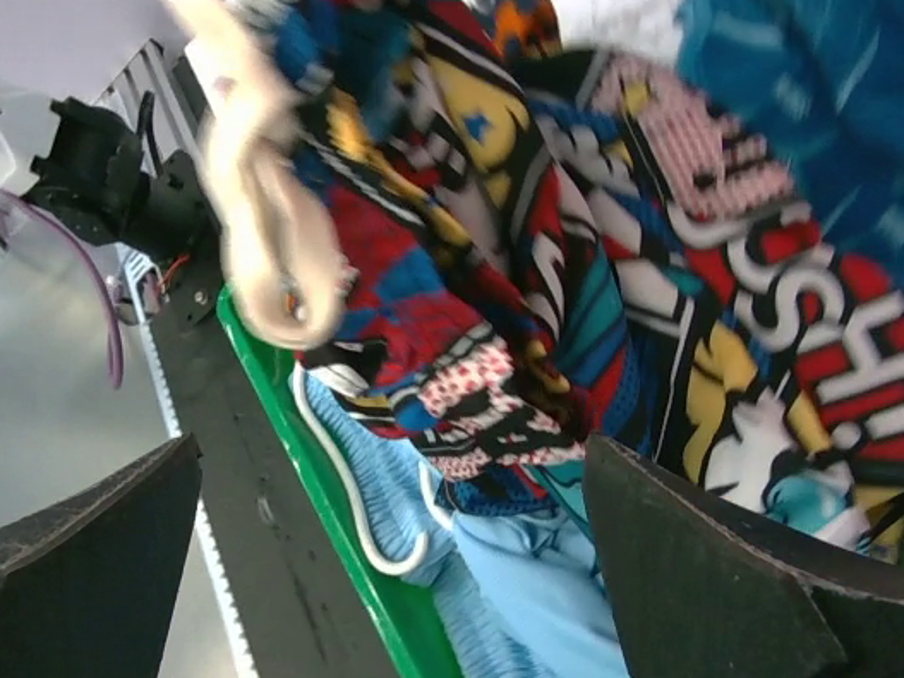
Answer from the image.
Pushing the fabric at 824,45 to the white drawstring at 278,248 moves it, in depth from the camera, closer
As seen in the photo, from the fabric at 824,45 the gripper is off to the left.
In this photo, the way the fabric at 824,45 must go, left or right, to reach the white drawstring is left.
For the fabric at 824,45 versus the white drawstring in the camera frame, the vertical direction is up.
